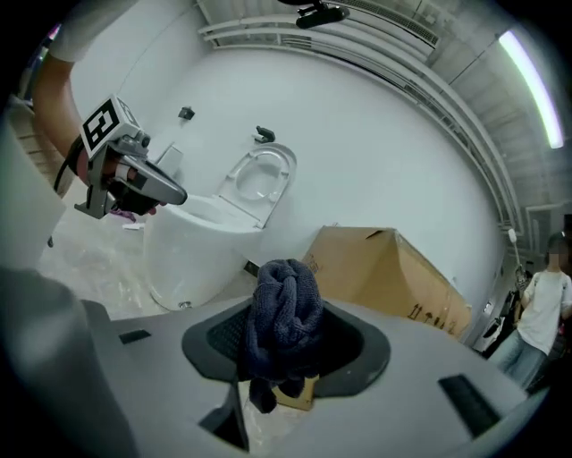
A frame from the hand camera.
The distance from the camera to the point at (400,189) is 0.93 meters.
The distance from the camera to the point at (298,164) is 1.01 meters.
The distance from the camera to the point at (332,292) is 0.31 meters.
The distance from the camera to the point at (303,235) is 1.03 meters.
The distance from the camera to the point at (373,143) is 0.94 meters.
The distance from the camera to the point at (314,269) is 0.54 meters.
